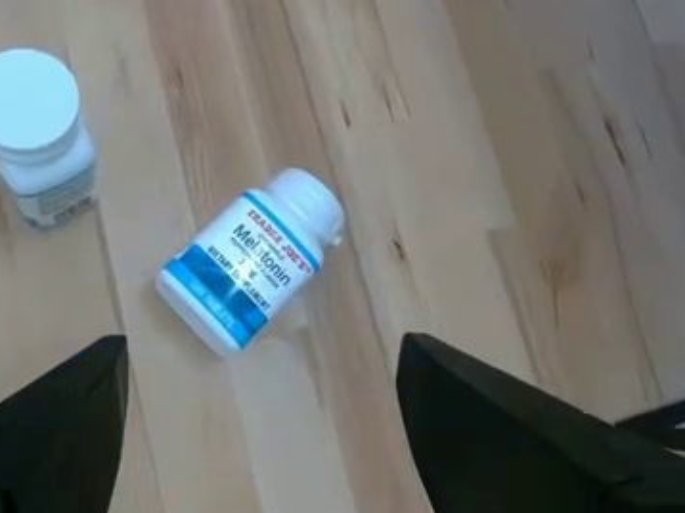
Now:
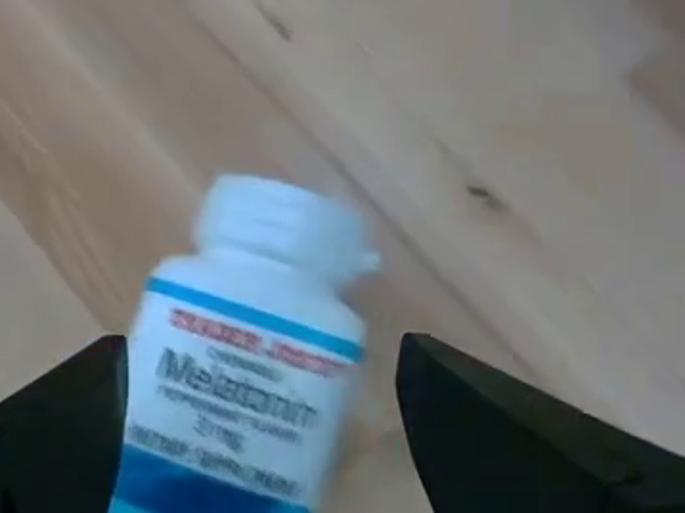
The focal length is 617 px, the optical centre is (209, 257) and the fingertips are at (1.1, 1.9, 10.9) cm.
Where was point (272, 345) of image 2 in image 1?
[286, 245]
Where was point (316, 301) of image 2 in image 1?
[310, 240]
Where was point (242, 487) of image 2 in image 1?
[246, 293]
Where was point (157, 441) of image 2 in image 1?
[219, 256]
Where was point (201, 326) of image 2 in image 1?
[260, 221]
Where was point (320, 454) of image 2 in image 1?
[282, 297]
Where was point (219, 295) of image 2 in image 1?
[274, 213]
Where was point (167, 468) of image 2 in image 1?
[218, 269]
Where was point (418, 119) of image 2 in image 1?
[387, 195]
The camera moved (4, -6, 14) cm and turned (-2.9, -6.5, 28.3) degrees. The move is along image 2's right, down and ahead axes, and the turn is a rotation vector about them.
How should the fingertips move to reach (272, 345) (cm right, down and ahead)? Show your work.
Same point in image 1: (286, 245)
Lens distortion: small
Corrected for the turn = (286, 245) rotated by (2.9, 6.5, -28.3) degrees = (333, 161)
Disparity in y = 161 - 345 = -184 px
Pixels from centre = 161 - 257 = -96 px
Depth = (focal length · move down - pixels from centre · move ahead) / disparity = (617 · (-6) - (-96) · 14) / (-184) = (-3702 - (-1344)) / (-184) = -2358 / (-184) = 12.8 cm
Right of the camera = (x - centre x) · depth / focal length = (272 - 209) · 12.8 / 617 = 1.3 cm
Down from the camera = (y - centre y) · depth / focal length = (345 - 257) · 12.8 / 617 = 1.8 cm
From the fingertips = (right, down, depth) - fingertips = (1.3, 1.8, 12.8) - (1.1, 1.9, 10.9) = (0.2, -0.1, 1.9) cm
Between the fingers? no
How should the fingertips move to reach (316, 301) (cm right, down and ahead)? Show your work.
Same point in image 1: (310, 240)
Lens distortion: small
Corrected for the turn = (310, 240) rotated by (2.9, 6.5, -28.3) degrees = (353, 145)
Disparity in y = 145 - 301 = -156 px
Pixels from centre = 145 - 257 = -112 px
Depth = (focal length · move down - pixels from centre · move ahead) / disparity = (617 · (-6) - (-112) · 14) / (-156) = (-3702 - (-1568)) / (-156) = -2134 / (-156) = 13.7 cm
Right of the camera = (x - centre x) · depth / focal length = (316 - 209) · 13.7 / 617 = 2.4 cm
Down from the camera = (y - centre y) · depth / focal length = (301 - 257) · 13.7 / 617 = 1.0 cm
From the fingertips = (right, down, depth) - fingertips = (2.4, 1.0, 13.7) - (1.1, 1.9, 10.9) = (1.3, -0.9, 2.8) cm
Between the fingers? no
